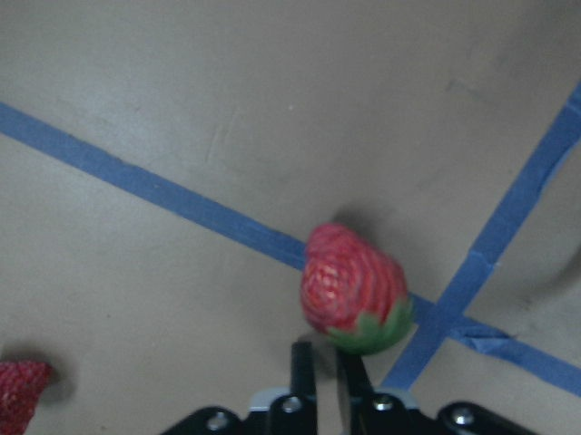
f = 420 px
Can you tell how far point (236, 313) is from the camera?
5.9 inches.
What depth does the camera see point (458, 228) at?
5.3 inches.
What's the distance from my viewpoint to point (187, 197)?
5.4 inches.
